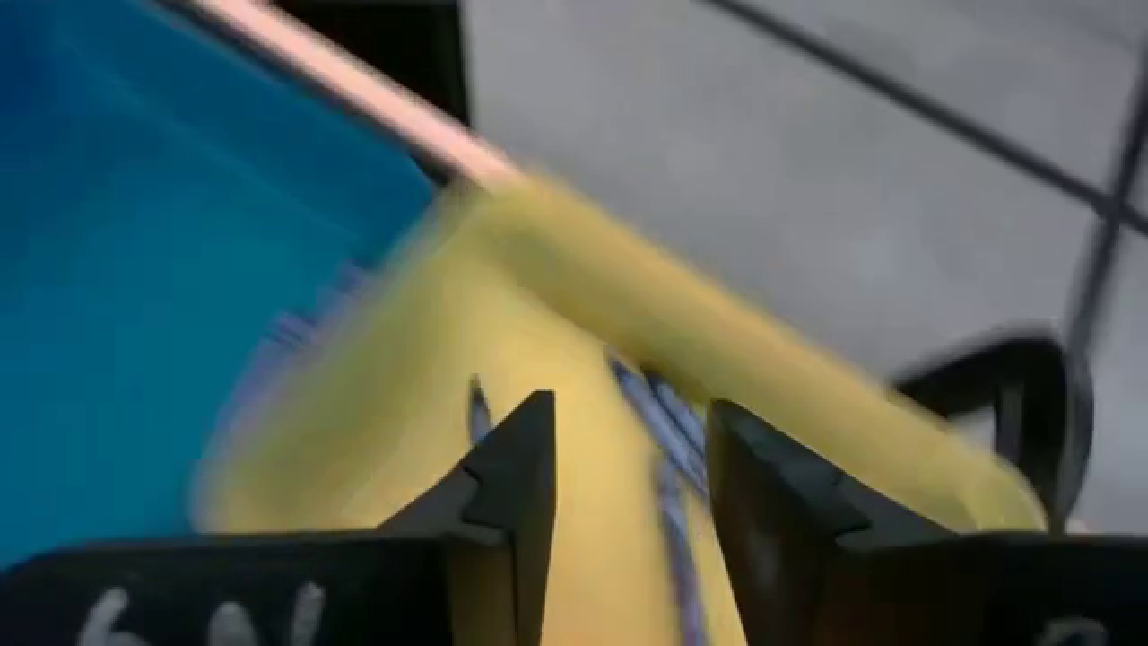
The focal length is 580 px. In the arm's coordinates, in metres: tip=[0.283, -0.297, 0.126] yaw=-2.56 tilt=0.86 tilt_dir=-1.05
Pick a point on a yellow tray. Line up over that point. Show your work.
Yellow tray: pixel (539, 323)
Where the gripper would land: (588, 520)
Error right in the image: about -0.019 m
Error up in the image: about 0.071 m
Image right, in the arm's axes = (cos(yaw), sin(yaw)) = (cos(-2.56), sin(-2.56)) = (-0.836, -0.549)
Image up, in the arm's axes = (-sin(yaw), cos(yaw)) = (0.549, -0.836)
Move = error right * image right + error up * image up = -0.019 * (-0.836, -0.549) + 0.071 * (0.549, -0.836) = (0.055, -0.049) m
Target = tip + move = (0.283, -0.297) + (0.055, -0.049) = (0.338, -0.346) m
Length of the move = sqrt(0.055^2 + (-0.049)^2) = 0.074 m
Already lined up (within 0.02 m)? 0.074 >= 0.02, so no
